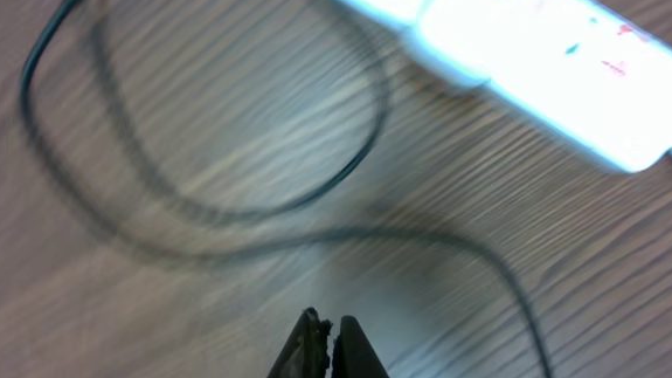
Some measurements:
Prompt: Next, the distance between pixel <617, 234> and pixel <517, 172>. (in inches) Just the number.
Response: 2.9

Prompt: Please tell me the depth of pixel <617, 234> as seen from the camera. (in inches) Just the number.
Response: 9.1

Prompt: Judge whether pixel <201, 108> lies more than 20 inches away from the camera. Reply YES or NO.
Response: NO.

